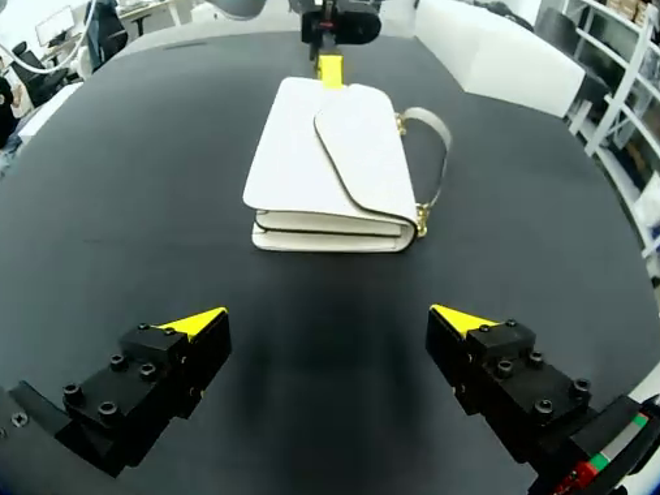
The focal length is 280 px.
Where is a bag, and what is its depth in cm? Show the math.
Position in the image: (331, 167)
Edge pixels: (251, 163), (408, 166)
Apparent size = sqrt((408 - 251)^2 + (166 - 163)^2) = 157 px
Physical size: about 12.8 cm
Distance from the camera = focal length * physical size / apparent size = 280 * 12.8 / 157 = 22.8 cm
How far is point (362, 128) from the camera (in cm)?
24.4
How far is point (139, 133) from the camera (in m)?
0.332
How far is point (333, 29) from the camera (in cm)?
32.6
